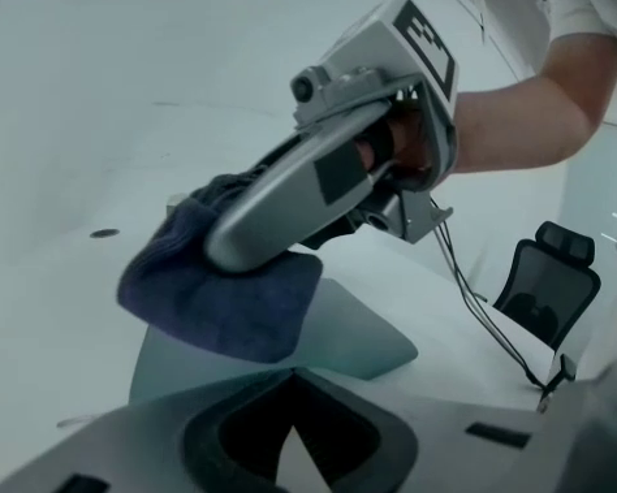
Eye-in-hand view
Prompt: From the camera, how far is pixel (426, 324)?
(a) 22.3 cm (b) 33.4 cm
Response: a

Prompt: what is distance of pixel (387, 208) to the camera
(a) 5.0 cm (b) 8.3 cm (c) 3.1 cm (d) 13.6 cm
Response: d

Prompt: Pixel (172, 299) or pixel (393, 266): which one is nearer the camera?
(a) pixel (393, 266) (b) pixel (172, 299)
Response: b

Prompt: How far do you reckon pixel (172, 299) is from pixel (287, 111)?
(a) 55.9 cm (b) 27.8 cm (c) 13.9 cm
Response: a

